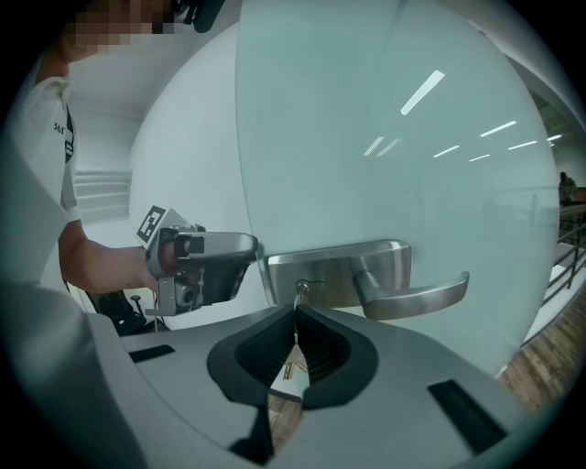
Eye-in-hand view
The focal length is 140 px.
Estimate the distance between the camera and the key near (299,291). around 5.8 inches
Tell me whether the lever handle near (413,296) is closer to the camera than the surface at (270,256). yes
What's the range from the camera to the steel lock plate near (334,272)? around 5.7 inches
please estimate depth for the surface at (325,296) around 5.8 inches
